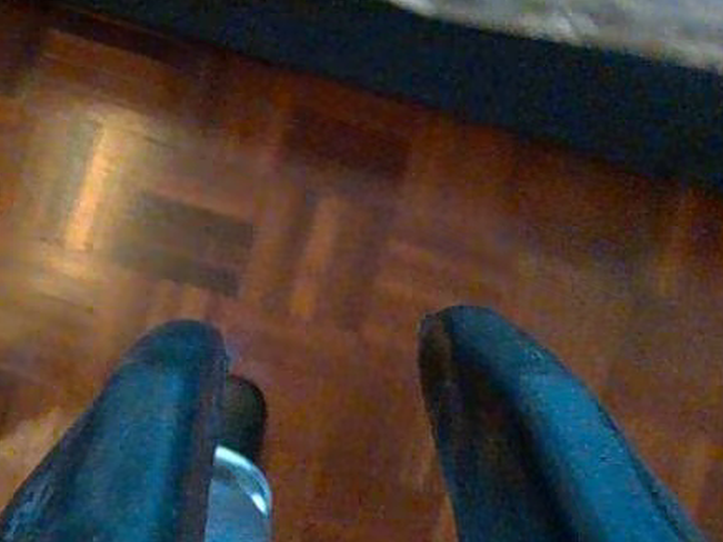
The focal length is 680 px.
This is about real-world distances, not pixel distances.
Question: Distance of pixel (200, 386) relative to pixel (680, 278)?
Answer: 726mm

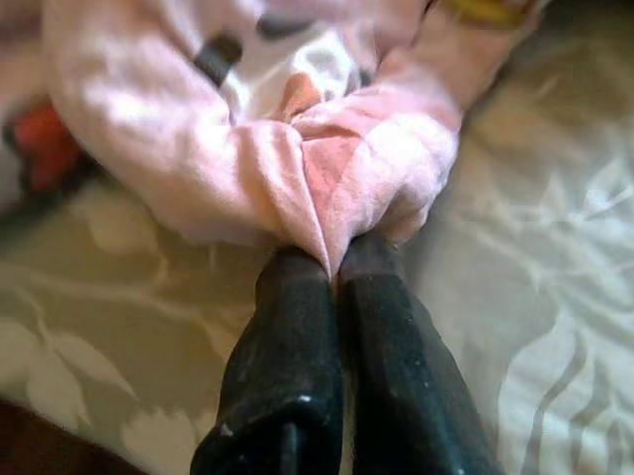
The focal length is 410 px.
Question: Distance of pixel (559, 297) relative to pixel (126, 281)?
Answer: 179mm

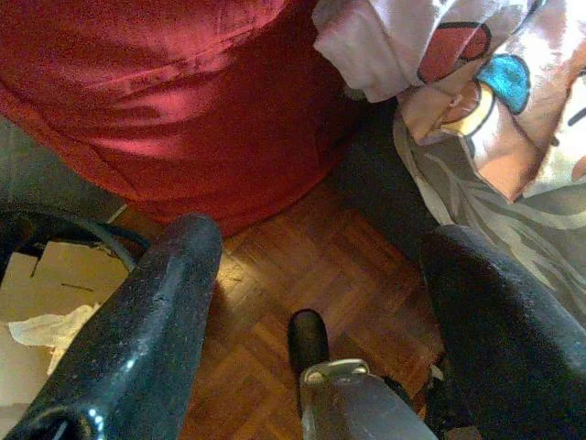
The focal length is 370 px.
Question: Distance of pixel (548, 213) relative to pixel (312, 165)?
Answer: 362mm

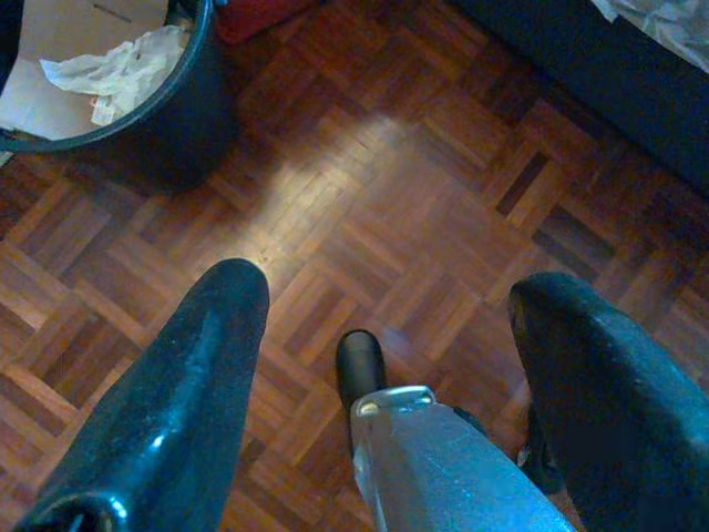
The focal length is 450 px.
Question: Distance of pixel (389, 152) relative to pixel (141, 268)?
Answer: 414mm

